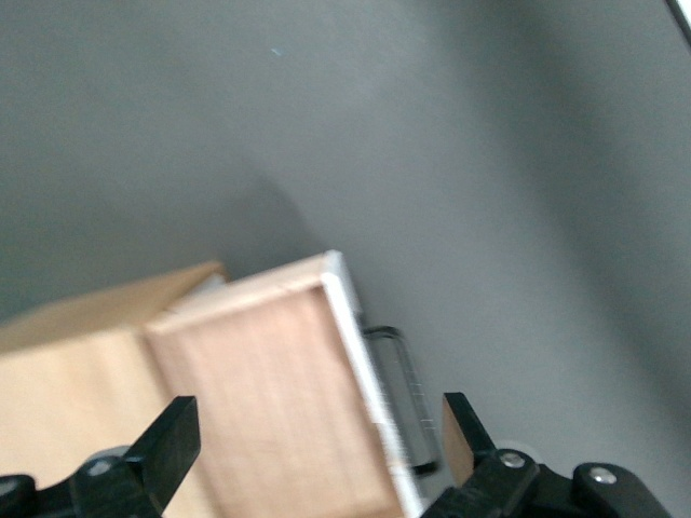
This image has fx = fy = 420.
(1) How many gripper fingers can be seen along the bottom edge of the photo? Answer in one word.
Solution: Two
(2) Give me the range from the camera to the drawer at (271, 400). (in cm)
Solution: The depth of the drawer at (271, 400) is 44.4 centimetres.
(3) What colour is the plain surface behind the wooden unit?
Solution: Grey
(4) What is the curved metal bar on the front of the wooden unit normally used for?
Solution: It is gripped to pull something open or push it shut.
